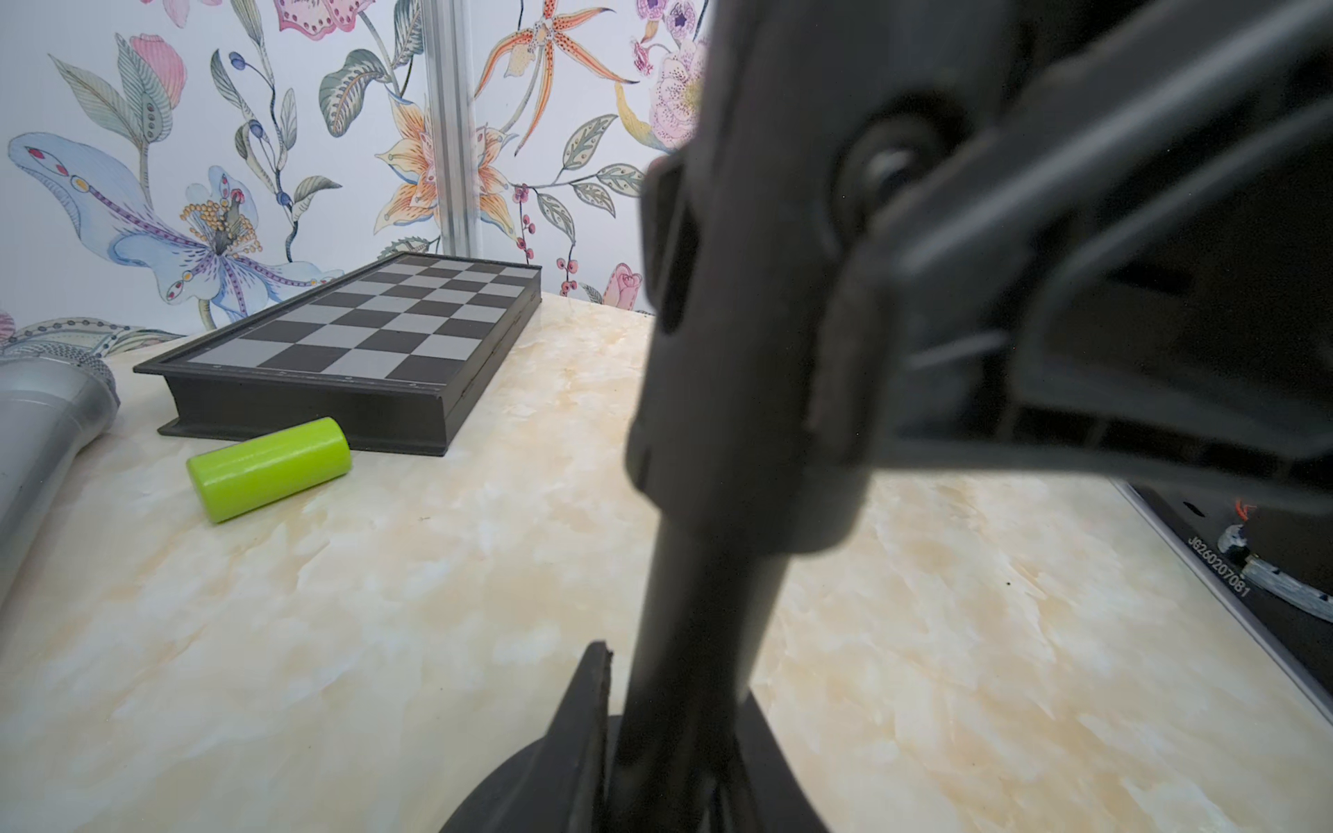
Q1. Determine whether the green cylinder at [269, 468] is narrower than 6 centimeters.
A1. Yes.

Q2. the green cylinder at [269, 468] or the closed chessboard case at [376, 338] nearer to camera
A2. The green cylinder.

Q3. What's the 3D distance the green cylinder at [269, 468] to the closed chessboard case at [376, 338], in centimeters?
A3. 12 centimeters.

